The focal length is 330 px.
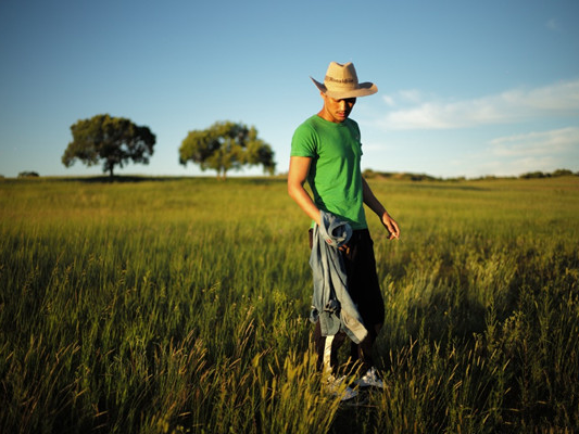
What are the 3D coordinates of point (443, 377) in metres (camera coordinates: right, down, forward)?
(1.09, 1.13, 2.35)

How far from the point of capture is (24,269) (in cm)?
385

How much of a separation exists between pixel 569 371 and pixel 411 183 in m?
47.6

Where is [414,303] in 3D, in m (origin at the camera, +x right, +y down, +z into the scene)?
(1.45, 1.00, 3.87)

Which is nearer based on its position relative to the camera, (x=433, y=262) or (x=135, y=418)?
(x=135, y=418)

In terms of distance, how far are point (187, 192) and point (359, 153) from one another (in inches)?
996

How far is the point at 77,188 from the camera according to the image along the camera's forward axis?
21380mm

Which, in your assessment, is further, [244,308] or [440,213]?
[440,213]

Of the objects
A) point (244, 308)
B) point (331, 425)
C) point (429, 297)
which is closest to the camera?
point (331, 425)

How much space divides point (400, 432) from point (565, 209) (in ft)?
58.8

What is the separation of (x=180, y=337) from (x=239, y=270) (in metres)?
1.61

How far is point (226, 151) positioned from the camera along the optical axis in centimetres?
5553

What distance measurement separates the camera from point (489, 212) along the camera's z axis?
15.4m

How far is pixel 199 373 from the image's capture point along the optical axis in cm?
234

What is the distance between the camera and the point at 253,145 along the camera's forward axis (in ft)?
172

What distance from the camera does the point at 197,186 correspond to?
113 ft

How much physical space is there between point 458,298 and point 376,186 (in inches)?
1451

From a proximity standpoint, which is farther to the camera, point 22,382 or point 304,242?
point 304,242

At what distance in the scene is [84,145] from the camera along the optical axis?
153 ft

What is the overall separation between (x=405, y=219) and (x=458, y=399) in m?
10.8

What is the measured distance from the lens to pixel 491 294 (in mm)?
4194

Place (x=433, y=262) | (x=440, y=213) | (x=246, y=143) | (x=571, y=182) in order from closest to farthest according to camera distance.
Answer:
(x=433, y=262) < (x=440, y=213) < (x=571, y=182) < (x=246, y=143)

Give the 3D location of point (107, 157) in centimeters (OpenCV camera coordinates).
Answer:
(-2693, -874, 4864)
